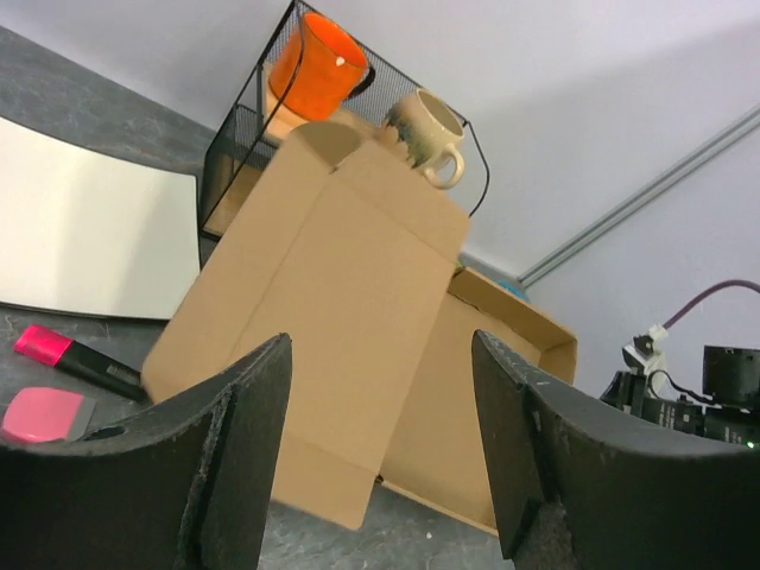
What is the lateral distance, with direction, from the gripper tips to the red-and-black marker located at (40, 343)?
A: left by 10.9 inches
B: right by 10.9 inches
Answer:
A
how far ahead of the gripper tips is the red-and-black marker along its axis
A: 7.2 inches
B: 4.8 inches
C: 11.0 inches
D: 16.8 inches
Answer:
B
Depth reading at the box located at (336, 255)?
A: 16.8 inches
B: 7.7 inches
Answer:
A
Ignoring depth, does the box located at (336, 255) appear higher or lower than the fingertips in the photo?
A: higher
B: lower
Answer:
A
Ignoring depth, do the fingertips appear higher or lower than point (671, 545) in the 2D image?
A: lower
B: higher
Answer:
B
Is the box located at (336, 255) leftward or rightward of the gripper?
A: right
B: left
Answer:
B
